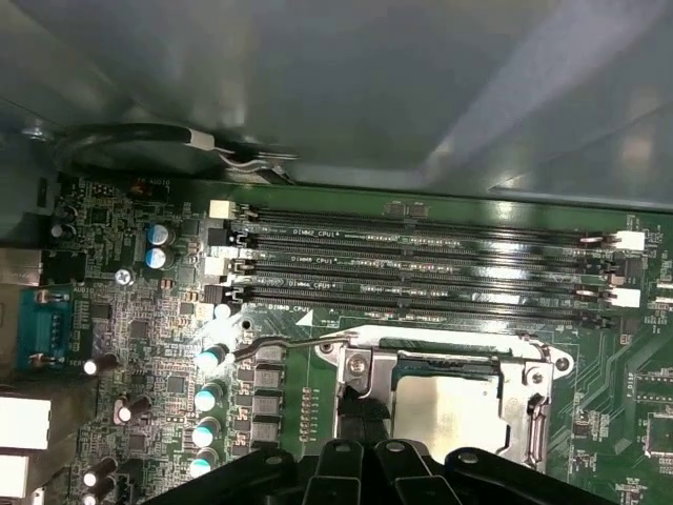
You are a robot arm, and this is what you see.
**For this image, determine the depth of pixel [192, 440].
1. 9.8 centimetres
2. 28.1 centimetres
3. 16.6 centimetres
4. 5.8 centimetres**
3

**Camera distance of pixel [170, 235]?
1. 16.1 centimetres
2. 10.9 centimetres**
1

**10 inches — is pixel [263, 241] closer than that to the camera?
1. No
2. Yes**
2

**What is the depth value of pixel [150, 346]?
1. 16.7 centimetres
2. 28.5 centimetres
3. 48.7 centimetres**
1

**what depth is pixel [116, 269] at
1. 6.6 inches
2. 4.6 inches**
1

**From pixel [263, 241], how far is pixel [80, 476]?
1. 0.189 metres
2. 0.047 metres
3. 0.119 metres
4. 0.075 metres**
3

